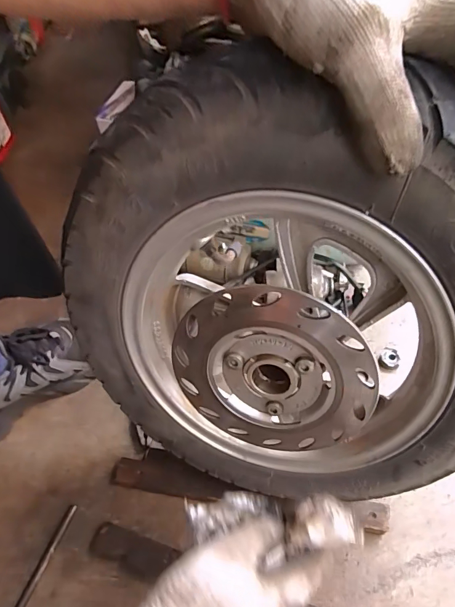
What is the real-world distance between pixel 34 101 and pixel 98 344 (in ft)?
3.23

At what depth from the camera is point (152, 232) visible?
0.30 metres

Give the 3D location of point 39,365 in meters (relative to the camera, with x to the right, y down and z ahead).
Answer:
(-0.244, 0.092, 0.522)

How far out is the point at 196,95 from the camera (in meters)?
0.25

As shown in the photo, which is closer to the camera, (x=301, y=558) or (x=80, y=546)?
(x=301, y=558)

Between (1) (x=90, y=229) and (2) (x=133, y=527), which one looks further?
(2) (x=133, y=527)

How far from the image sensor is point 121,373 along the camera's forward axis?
37.5cm

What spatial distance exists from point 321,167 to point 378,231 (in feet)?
0.17

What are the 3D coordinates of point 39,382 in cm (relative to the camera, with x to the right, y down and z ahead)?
(-25.4, 11.9, 53.6)

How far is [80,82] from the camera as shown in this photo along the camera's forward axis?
1135 millimetres

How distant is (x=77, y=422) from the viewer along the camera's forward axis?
21.82 inches

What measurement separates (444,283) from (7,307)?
65.7cm

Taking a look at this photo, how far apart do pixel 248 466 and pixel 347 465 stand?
10.8cm

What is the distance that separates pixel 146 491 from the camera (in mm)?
476

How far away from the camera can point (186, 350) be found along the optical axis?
1.052ft

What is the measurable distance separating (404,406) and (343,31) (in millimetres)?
259

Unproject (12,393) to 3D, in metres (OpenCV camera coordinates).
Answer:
(-0.277, 0.127, 0.509)

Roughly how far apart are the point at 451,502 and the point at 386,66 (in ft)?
1.56

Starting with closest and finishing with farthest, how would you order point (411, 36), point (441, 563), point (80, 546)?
point (411, 36) → point (441, 563) → point (80, 546)

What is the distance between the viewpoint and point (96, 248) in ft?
1.04

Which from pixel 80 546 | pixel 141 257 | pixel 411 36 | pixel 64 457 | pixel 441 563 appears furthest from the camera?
pixel 64 457

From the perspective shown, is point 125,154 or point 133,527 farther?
point 133,527

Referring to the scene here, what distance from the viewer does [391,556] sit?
0.40 meters
